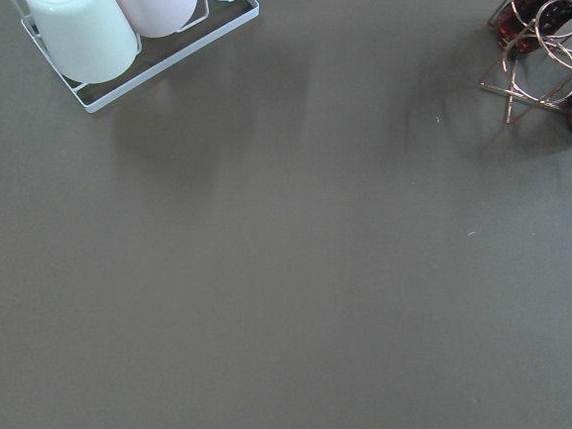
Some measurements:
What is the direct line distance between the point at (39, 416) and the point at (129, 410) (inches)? My estimate is 3.1 in.
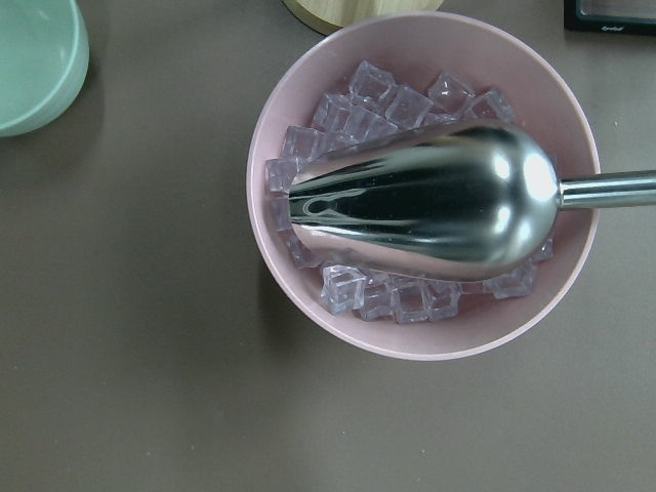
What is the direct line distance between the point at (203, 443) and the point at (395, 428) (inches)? My estimate is 5.6 in.
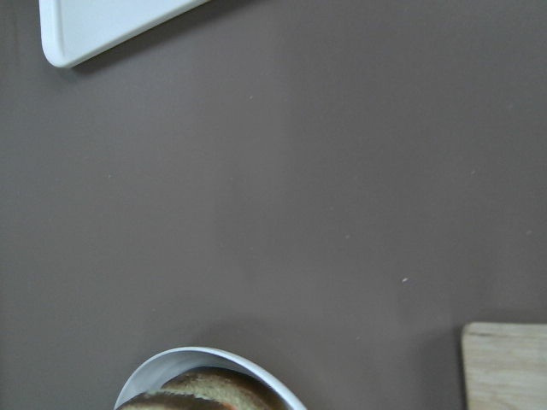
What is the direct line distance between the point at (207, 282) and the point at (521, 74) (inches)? My estimate is 9.1 in.
